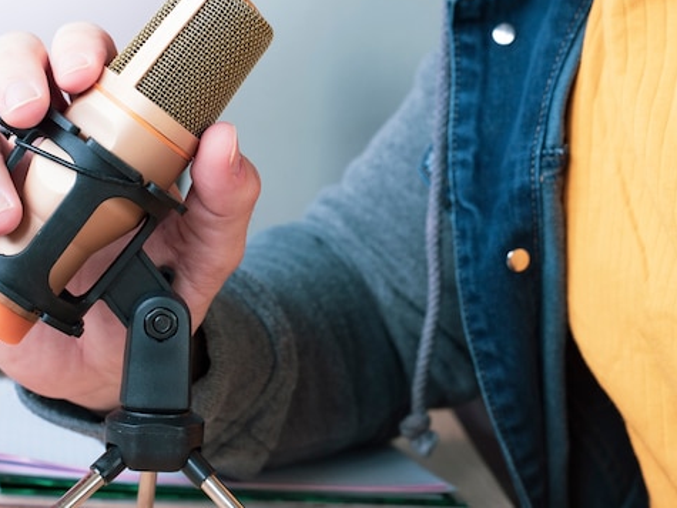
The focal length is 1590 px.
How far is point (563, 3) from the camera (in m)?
0.82
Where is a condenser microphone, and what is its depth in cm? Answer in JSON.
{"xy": [120, 137], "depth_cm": 59.1}
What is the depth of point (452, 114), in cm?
84.8
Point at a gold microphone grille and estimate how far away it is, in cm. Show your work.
Pixel: (203, 57)
Edges: (160, 107), (248, 3)
Size in pixels = √((248 - 160)² + (107 - 3)²) = 136 px
Physical size ≈ 5.2 cm
Depth = focal length · physical size / size in pixels = 1590 · 5.2 / 136 = 60.8 cm
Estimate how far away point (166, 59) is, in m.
0.60
